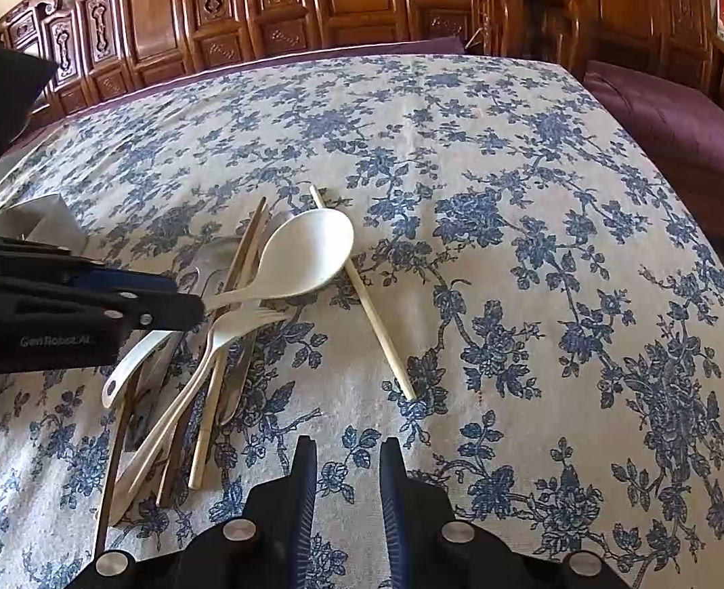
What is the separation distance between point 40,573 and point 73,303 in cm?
15.0

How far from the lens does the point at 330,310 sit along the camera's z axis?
0.23 m

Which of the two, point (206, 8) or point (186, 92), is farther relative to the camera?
point (206, 8)

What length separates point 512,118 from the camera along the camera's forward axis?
39.0 cm

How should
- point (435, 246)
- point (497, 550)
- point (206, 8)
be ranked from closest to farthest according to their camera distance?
point (497, 550), point (435, 246), point (206, 8)

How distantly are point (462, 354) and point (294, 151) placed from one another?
25.5cm

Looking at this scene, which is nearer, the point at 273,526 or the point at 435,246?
the point at 273,526

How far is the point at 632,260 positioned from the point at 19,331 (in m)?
0.32

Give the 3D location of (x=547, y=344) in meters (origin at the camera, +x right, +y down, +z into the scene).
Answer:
(0.095, 0.023, 0.197)

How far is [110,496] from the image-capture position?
0.16m

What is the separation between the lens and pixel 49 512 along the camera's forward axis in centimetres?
15.2

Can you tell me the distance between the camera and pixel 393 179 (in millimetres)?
314

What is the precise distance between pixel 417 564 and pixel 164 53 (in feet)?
5.18

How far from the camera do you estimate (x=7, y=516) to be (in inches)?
5.79

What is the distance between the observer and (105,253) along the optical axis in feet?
0.99

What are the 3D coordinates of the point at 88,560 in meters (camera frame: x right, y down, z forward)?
(-0.130, 0.121, 0.135)

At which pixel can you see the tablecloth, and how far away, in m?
(554,231), 0.258 m

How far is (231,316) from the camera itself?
0.21 metres
